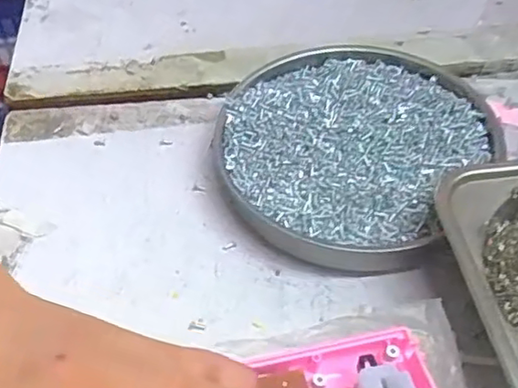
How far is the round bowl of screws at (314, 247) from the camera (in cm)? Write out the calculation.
Opposite edges: (212, 157), (507, 157)
True size ≈ 15.1 cm
Apparent size = 507 − 212 = 295 px
Focal length ≈ 630 px
Depth = focal length × true size ÷ apparent size = 630 × 15.1 ÷ 295 = 32.2 cm
